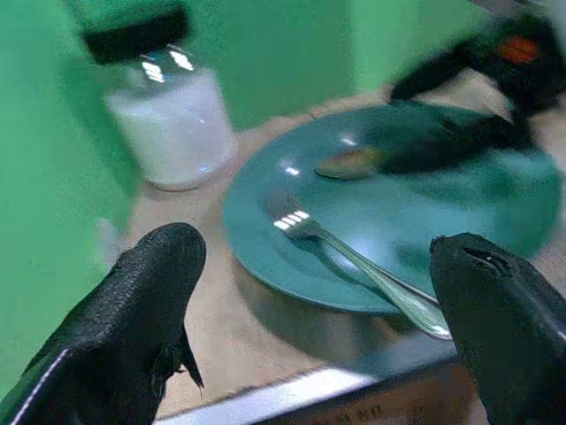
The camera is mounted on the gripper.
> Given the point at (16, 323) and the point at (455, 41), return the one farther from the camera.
the point at (455, 41)
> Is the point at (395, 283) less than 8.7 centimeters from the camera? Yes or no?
no
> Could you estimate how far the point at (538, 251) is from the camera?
18.9 centimeters
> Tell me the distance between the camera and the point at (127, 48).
27.7 centimeters
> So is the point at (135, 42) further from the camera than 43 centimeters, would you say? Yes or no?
no
